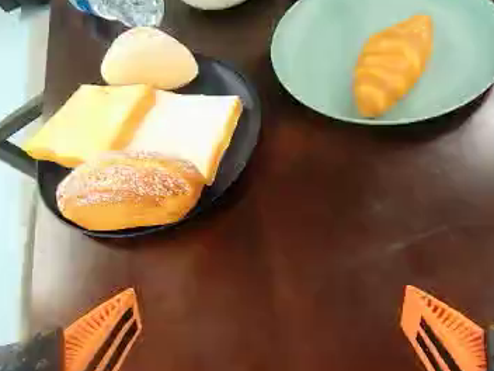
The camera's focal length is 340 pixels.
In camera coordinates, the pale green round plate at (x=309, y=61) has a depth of 15.4in.
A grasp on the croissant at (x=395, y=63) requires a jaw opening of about 2.5in.
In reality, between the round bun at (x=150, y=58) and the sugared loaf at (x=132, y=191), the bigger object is the sugared loaf.
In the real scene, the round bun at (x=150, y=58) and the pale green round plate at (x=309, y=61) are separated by 7.1in, point to point.
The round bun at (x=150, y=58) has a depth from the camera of 14.7in.
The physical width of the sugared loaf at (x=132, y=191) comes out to 2.5in.
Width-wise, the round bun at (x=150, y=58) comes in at 2.6in.
